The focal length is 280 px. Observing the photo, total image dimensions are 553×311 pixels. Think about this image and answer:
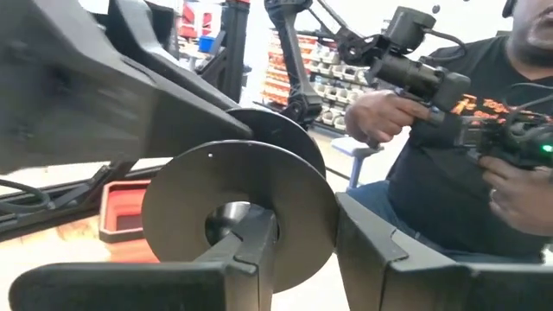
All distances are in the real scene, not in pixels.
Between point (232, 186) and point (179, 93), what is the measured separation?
3.6 cm

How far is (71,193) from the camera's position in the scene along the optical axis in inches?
14.35

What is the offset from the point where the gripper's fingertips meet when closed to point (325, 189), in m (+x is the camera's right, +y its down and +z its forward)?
(0.005, -0.009, -0.019)

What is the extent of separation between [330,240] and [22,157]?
0.340 feet

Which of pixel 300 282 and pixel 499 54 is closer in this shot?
pixel 300 282

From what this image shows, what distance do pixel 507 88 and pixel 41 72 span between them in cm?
74.8

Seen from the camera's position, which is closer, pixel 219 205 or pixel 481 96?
pixel 219 205

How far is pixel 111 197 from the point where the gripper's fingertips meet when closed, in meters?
0.348

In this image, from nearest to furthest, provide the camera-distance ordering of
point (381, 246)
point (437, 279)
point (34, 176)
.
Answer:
point (437, 279) < point (381, 246) < point (34, 176)

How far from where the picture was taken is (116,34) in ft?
0.348

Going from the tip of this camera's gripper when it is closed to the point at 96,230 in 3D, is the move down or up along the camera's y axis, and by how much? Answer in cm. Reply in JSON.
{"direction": "down", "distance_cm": 7.0}

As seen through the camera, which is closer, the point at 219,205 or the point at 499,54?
the point at 219,205

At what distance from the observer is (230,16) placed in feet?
1.427

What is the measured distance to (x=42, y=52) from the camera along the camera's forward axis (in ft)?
0.256

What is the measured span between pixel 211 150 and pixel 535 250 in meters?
0.883

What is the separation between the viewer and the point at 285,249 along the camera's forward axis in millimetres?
98

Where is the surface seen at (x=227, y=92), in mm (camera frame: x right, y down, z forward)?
(-88, -113, 483)

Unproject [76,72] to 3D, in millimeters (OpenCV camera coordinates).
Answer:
(-61, -26, 83)

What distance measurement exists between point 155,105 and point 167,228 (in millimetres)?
42

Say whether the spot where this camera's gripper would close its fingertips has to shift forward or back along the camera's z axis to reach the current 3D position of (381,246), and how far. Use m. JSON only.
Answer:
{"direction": "back", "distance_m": 0.046}

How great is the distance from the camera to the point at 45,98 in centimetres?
8.5

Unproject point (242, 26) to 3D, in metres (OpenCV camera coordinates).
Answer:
(-0.058, -0.210, 0.445)

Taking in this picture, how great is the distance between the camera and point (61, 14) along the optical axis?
0.260 ft

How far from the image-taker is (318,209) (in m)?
0.093

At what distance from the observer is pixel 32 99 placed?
85 mm

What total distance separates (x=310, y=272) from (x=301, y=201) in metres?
0.029

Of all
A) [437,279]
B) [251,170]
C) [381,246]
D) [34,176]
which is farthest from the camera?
[34,176]
